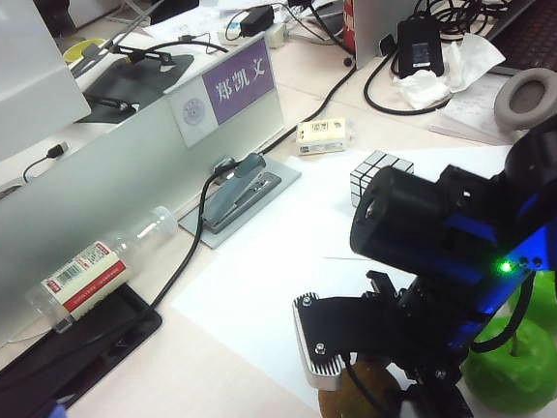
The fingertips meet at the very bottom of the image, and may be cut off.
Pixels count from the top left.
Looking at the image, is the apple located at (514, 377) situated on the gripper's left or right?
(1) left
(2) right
2
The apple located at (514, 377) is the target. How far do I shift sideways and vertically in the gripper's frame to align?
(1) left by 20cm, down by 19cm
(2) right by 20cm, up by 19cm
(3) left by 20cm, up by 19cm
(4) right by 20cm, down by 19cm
4
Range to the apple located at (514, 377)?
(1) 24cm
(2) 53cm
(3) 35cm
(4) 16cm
3
